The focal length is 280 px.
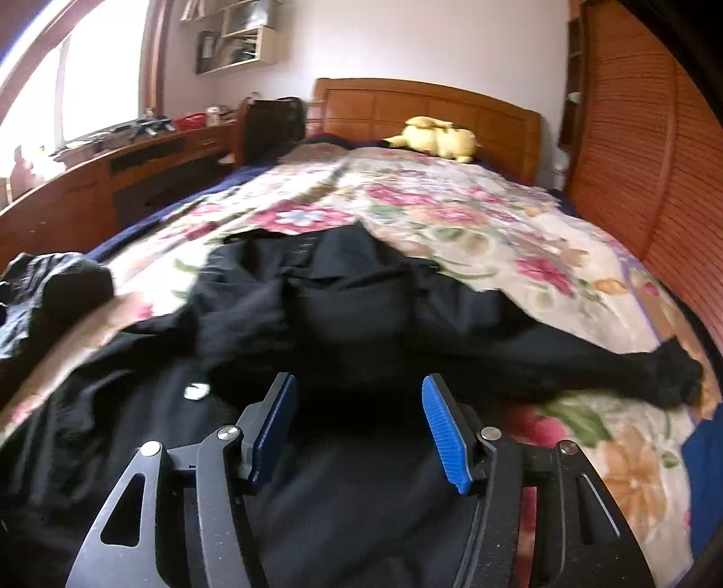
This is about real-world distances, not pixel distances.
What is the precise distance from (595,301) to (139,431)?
636 millimetres

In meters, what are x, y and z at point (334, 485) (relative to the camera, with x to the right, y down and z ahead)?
(-0.017, 0.119, 0.159)

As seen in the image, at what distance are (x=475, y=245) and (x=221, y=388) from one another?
469mm

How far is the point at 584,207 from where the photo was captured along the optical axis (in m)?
0.954

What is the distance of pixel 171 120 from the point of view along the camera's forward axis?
109.3 centimetres

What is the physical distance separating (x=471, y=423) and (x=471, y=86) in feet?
6.422

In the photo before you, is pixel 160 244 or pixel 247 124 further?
pixel 247 124

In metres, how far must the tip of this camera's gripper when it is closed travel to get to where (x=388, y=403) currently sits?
0.091

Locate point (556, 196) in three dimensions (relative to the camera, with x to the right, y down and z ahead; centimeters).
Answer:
(100.6, -56.8, 107.0)

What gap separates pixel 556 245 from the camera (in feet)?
1.781

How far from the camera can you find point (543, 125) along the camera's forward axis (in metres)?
1.232

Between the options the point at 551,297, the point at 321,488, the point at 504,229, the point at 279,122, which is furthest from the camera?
the point at 279,122

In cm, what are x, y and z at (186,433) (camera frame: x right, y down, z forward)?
(-13.2, 9.6, 16.7)

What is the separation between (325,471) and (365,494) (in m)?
0.032

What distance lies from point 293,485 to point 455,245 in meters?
0.447

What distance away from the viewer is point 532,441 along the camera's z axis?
0.187 m

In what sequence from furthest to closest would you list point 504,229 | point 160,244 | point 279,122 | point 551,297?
point 279,122 > point 504,229 > point 160,244 > point 551,297

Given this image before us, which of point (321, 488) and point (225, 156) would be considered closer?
point (321, 488)

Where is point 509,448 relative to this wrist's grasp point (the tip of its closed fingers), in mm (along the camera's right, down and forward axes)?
(42, 4, -66)

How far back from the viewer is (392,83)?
1307mm

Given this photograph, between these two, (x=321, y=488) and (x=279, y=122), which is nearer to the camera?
(x=321, y=488)

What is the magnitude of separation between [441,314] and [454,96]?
1.703 metres

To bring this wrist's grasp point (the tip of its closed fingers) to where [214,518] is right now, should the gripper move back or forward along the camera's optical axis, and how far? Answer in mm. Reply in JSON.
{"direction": "back", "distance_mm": 89}

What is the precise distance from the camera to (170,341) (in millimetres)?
230

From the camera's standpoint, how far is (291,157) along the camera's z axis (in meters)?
1.191

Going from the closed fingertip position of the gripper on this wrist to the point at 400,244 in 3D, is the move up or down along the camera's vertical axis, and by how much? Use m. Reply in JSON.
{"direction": "up", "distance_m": 0.142}

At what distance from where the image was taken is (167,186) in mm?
1145
